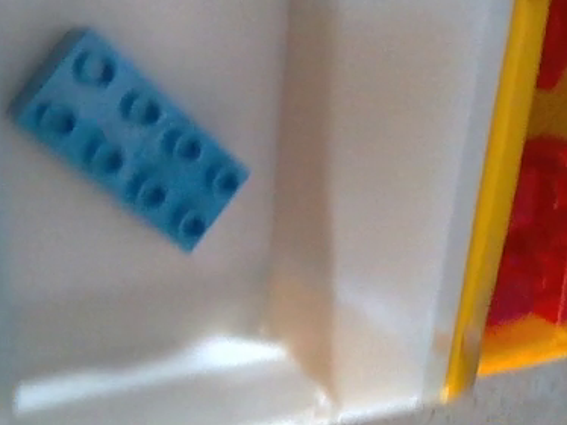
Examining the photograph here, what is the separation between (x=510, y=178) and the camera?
151mm

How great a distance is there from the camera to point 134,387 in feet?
0.637

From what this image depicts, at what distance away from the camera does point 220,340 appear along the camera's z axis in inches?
8.55

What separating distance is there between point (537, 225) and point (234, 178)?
0.380 ft

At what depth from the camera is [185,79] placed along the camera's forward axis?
183 millimetres

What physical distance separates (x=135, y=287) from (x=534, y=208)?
0.144 m

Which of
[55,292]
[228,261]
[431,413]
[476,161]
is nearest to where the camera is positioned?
[476,161]

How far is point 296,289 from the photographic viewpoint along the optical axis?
0.664ft

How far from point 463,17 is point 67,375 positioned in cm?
15.7

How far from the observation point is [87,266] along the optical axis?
0.183m

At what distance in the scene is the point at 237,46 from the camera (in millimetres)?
189

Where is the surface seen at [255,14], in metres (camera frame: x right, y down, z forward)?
(-0.009, -0.062, 0.189)

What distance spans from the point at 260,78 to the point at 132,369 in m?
0.109

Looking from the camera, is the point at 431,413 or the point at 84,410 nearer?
the point at 84,410

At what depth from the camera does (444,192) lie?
0.476 ft

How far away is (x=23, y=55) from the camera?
0.156m

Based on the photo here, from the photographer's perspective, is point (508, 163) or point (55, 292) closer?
point (508, 163)

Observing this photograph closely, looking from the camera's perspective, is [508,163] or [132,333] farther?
[132,333]

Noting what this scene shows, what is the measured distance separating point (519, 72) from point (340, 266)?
7.1 cm

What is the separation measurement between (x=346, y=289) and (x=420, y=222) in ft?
0.121

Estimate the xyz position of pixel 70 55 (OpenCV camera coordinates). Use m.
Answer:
(-0.053, -0.039, 0.145)

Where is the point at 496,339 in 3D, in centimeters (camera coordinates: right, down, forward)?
(8.1, 4.9, 23.4)

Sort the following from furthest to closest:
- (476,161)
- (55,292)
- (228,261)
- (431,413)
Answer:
(431,413)
(228,261)
(55,292)
(476,161)
